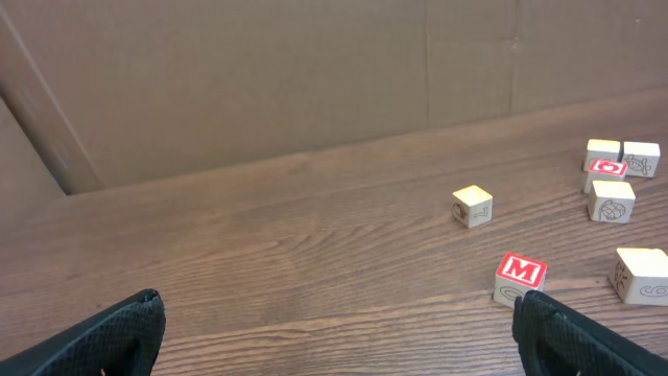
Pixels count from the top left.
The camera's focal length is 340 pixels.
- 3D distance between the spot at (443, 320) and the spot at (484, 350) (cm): 3.8
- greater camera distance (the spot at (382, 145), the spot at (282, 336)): spot at (382, 145)
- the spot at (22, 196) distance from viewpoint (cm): 60.3
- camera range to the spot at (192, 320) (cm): 32.4
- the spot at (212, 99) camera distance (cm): 59.0
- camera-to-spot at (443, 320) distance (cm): 27.5
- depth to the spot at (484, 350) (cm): 24.7
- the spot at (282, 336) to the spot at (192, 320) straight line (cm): 9.8
